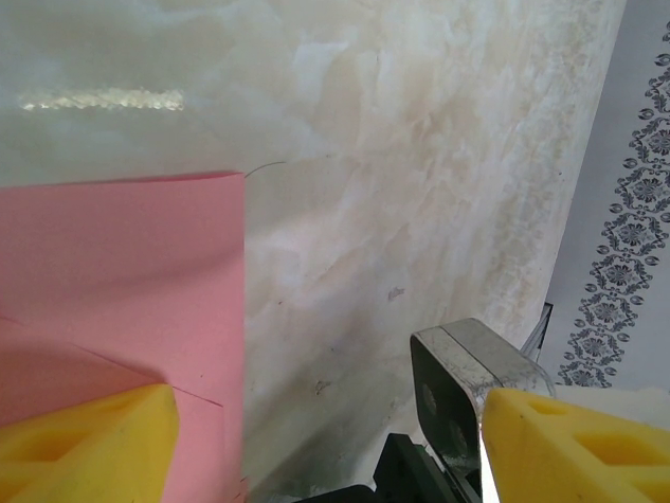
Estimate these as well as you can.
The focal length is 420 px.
Seen from the camera, the surface at 648,43 lies further off than the surface at 415,146 by about 31.9 cm.
Seen from the camera, the surface at 648,27 lies further off than the surface at 213,192 by about 38.1 cm.
Seen from the camera, the surface at 656,201 lies further off than the surface at 16,197 by about 46.3 cm.
The camera sees the surface at 327,447 at a depth of 17.1 cm.
